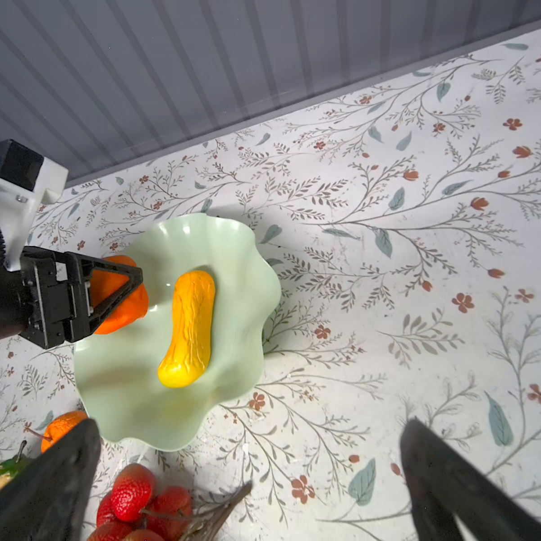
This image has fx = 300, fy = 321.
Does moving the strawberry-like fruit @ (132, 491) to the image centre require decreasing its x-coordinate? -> No
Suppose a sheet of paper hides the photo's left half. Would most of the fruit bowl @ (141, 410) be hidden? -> Yes
